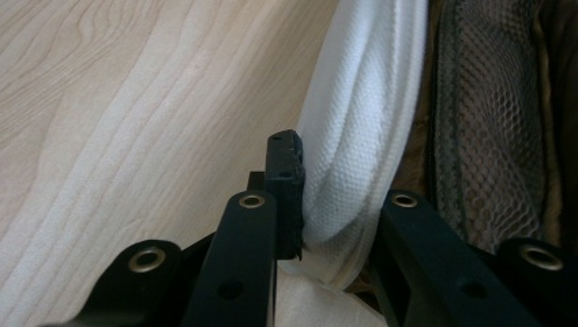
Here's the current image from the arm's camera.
Of point x=381, y=181 and point x=181, y=52, the shallower in depth is point x=381, y=181.
Relative to the camera, point x=147, y=142 sits at a depth of sixteen centimetres.
From where the picture was taken, point x=195, y=94 is about seventeen centimetres away.
